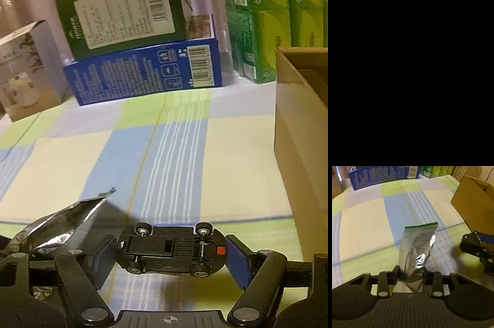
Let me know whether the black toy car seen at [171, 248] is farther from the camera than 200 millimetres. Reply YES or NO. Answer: NO
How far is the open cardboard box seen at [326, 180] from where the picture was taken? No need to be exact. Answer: 133 millimetres
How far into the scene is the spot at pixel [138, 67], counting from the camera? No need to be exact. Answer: 422 millimetres
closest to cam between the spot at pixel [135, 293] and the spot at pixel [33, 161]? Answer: The spot at pixel [135, 293]
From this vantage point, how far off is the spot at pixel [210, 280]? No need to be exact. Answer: 198 millimetres
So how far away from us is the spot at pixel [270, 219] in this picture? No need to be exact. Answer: 228 millimetres
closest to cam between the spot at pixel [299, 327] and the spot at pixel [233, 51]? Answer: The spot at pixel [299, 327]
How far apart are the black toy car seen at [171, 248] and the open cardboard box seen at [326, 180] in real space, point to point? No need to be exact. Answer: 100 millimetres
